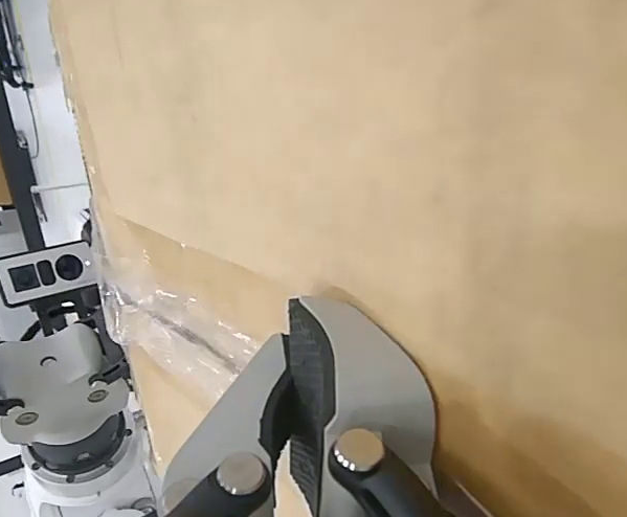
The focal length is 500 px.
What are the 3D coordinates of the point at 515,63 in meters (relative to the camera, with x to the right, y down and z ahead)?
(0.028, -0.027, 0.073)

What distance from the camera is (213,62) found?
0.438 feet

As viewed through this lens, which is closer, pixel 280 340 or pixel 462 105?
pixel 462 105

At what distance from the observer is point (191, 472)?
0.276 feet

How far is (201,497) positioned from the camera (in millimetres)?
76

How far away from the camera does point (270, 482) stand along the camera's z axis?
80mm

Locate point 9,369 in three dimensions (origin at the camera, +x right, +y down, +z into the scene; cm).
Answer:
(-16.2, 6.1, 26.5)

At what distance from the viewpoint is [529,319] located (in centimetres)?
7.9

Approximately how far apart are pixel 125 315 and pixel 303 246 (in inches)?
5.50

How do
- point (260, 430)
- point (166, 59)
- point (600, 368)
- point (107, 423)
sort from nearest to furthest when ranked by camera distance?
point (600, 368)
point (260, 430)
point (166, 59)
point (107, 423)

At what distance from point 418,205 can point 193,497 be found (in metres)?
0.062

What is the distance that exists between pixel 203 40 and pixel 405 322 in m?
0.090

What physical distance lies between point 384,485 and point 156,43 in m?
0.138

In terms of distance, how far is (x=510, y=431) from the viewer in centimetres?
8.6

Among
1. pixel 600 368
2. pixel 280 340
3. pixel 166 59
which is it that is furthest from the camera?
pixel 166 59

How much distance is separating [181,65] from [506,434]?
12.6 cm

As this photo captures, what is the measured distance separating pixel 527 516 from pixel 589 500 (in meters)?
0.014

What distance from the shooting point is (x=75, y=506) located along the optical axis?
33.0 centimetres

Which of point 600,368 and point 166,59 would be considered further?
point 166,59

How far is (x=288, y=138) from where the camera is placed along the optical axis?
0.388 feet

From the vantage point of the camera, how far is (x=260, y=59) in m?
0.118

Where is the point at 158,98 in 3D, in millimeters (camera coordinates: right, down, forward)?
(-49, -48, 162)

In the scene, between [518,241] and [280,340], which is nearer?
[518,241]
